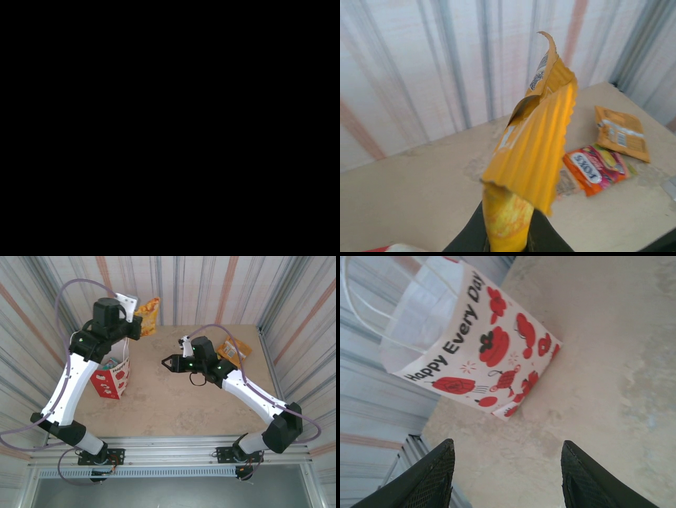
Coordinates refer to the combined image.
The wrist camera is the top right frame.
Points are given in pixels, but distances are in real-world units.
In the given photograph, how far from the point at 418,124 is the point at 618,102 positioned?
2.277ft

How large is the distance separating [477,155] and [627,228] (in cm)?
42.1

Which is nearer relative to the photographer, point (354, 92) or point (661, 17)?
point (354, 92)

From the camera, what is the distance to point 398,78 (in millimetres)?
451

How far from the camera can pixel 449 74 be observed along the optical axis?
50.2 cm

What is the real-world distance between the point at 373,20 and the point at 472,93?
0.28 metres

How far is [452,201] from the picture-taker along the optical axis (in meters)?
0.52

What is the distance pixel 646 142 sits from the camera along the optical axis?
2.091ft

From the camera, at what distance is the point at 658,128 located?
672mm

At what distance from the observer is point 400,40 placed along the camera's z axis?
400mm

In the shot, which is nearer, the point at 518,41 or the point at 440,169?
the point at 518,41

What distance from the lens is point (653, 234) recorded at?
1.540ft

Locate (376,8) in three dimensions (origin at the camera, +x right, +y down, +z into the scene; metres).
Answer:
(-0.223, -0.200, 0.349)

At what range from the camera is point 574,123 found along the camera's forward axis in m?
0.69

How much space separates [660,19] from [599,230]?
0.66 m

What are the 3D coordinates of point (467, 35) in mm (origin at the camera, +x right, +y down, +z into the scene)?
(-86, -198, 453)

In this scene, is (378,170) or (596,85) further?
(596,85)

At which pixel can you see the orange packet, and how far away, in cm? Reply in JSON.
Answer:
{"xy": [621, 135], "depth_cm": 60.4}
